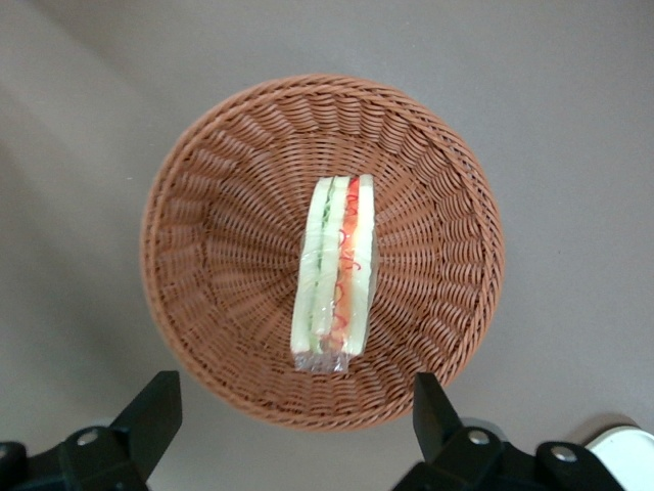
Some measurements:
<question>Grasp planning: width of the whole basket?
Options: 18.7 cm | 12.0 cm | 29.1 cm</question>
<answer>29.1 cm</answer>
